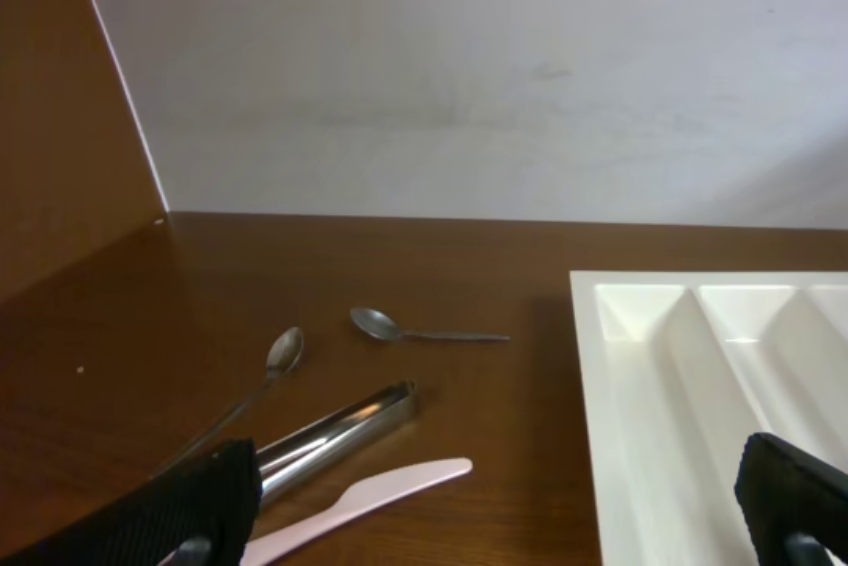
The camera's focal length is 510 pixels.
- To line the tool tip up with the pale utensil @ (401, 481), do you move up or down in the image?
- Down
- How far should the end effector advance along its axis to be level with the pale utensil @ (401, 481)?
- 14.4 centimetres
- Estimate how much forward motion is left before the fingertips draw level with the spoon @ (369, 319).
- 29.5 centimetres
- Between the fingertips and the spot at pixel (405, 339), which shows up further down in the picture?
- The fingertips
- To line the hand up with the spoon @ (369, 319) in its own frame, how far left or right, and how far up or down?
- Left: 11.0 centimetres / down: 14.0 centimetres
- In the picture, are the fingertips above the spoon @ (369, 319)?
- No
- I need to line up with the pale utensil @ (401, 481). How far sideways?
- Left: 5.8 centimetres
